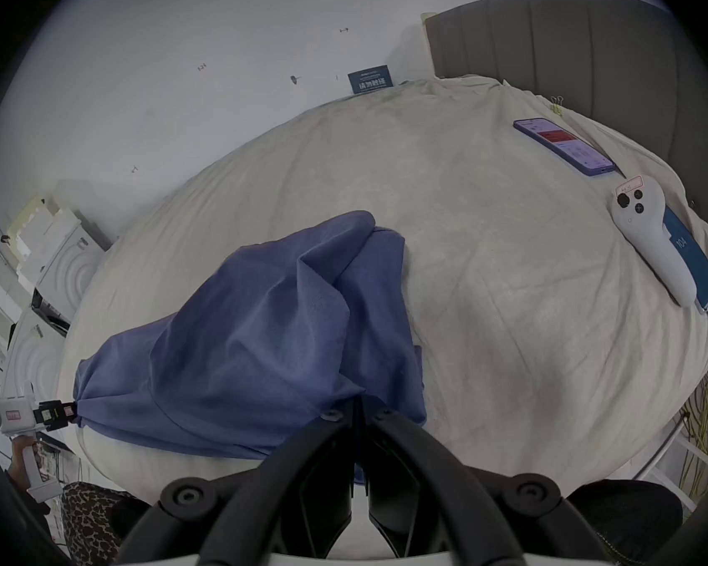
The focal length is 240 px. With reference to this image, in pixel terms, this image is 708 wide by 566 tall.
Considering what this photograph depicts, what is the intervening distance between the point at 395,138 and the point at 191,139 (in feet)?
3.679

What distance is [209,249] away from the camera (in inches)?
12.03

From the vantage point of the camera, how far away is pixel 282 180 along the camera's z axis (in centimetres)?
35.5

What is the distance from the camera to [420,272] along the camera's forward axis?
0.557ft

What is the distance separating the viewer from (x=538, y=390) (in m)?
0.098

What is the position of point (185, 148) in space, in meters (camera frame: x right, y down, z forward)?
(-0.841, -0.685, 0.871)

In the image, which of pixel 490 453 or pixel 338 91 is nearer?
pixel 490 453

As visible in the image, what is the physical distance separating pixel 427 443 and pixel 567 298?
14.2cm

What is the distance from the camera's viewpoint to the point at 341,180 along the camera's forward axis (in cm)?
28.8

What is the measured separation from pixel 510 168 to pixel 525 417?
24.9 cm

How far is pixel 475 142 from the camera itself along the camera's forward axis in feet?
0.840

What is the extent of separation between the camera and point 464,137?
0.886 ft

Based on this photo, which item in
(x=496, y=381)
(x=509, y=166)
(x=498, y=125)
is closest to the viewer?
(x=496, y=381)

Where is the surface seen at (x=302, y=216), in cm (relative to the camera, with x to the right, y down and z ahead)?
(-6.0, -7.8, 26.6)

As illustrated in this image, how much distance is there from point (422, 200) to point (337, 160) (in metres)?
0.184

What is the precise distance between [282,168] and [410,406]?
0.423m

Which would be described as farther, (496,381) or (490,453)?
(496,381)

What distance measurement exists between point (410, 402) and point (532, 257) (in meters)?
0.137

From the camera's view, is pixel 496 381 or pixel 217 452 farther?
pixel 217 452

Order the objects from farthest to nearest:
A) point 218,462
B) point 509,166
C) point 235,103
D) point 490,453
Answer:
1. point 235,103
2. point 509,166
3. point 218,462
4. point 490,453

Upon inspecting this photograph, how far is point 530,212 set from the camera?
0.555 ft

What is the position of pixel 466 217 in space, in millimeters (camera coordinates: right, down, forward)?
(97, -58, 187)

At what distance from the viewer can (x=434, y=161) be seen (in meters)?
0.251
